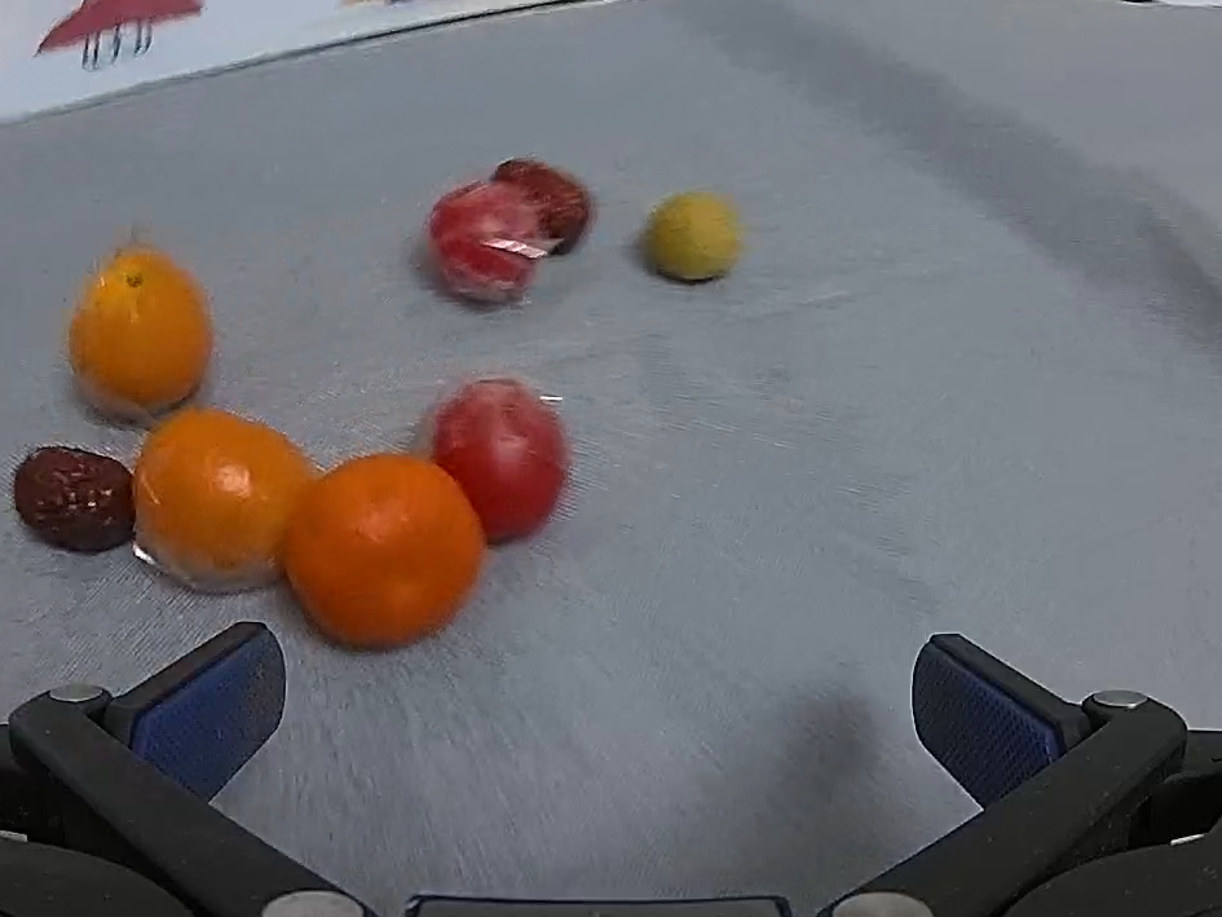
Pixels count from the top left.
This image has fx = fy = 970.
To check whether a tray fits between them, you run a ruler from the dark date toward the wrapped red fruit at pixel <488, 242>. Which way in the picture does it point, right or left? Right.
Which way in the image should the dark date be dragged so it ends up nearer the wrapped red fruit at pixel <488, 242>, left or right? Right.
